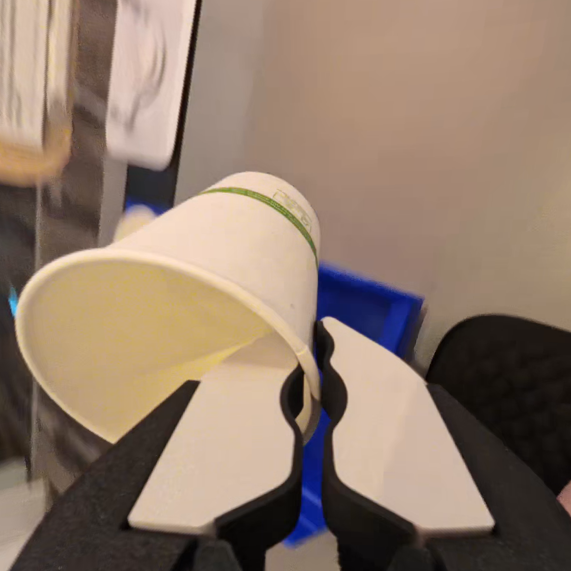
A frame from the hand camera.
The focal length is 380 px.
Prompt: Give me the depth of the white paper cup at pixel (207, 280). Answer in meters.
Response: 0.094 m

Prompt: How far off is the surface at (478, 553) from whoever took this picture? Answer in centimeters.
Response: 5.2 cm

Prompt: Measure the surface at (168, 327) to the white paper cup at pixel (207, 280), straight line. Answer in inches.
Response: 2.4 in

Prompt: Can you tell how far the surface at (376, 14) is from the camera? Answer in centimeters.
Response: 35.9 cm

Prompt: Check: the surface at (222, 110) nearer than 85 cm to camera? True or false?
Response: true

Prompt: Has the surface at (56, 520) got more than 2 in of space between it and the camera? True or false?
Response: true

